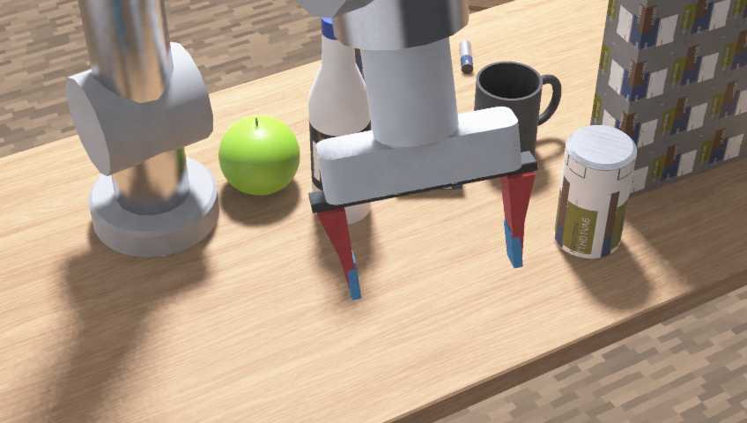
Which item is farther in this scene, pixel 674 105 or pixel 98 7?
pixel 674 105

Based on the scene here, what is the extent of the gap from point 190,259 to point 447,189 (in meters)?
0.278

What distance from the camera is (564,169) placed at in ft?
3.819

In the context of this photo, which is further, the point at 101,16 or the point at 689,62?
the point at 689,62

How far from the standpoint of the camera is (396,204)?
1268 millimetres

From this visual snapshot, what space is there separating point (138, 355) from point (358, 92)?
316mm

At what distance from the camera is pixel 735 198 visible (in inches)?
50.21

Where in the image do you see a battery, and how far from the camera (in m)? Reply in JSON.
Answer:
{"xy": [466, 56], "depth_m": 1.441}

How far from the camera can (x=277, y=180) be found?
1.242 metres

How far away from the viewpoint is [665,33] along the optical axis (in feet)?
3.747

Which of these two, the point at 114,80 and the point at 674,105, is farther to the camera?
the point at 674,105

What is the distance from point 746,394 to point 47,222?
1495 millimetres

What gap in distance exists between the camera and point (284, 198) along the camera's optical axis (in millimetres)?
1276

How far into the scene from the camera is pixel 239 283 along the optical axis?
1.184m

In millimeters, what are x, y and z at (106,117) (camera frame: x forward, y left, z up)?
(1101, 240, 84)

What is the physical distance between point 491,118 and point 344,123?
0.462m

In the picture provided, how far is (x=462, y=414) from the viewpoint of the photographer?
2249mm

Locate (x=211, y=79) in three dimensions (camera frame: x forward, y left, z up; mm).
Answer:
(3023, 398, 324)
